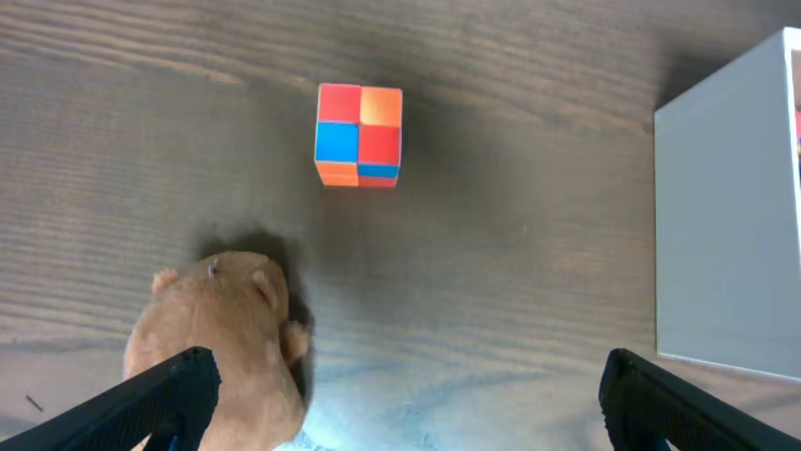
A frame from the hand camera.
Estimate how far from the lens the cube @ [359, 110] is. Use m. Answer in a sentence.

It's roughly 0.239 meters from the lens.

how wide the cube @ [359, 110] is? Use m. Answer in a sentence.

My estimate is 0.049 meters.

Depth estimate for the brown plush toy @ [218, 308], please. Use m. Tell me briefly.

Looks like 0.190 meters.

